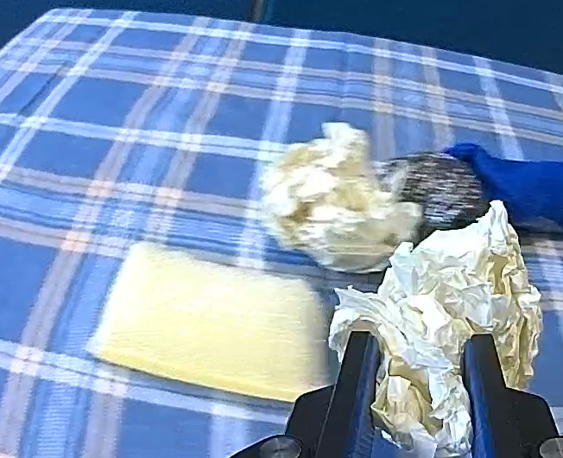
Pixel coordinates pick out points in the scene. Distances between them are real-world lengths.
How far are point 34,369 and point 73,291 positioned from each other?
1.64 inches

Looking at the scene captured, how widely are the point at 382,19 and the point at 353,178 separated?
0.450 meters

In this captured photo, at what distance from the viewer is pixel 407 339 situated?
11.8 centimetres

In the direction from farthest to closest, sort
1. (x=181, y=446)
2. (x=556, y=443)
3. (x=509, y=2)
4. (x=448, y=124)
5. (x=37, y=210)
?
(x=509, y=2)
(x=448, y=124)
(x=37, y=210)
(x=181, y=446)
(x=556, y=443)

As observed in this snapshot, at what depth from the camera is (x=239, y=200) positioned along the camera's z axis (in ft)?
0.905

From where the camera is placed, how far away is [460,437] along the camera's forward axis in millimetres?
101

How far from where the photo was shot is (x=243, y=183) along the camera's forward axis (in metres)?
0.286

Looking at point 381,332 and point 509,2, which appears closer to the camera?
point 381,332

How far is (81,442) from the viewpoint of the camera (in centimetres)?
17.8

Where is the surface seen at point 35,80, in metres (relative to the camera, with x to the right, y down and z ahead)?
(-0.183, -0.101, 0.347)

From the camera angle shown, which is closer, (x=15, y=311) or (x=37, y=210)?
(x=15, y=311)

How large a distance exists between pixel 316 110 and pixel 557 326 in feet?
0.659

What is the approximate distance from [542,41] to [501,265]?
64.9cm

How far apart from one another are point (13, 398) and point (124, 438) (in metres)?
0.050

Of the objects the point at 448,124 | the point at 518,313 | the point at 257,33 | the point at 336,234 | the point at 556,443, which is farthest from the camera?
the point at 257,33

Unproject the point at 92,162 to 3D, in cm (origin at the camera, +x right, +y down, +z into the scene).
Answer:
(-10.9, -3.6, 28.9)

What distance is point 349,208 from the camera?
8.82 inches

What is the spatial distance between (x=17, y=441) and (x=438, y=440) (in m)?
0.157

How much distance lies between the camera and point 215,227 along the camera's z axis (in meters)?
0.261

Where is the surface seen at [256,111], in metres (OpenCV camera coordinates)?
(-0.017, -0.074, 0.336)

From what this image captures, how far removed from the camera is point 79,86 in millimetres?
344

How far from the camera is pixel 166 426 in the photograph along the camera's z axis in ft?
0.612

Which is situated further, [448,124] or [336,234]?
[448,124]
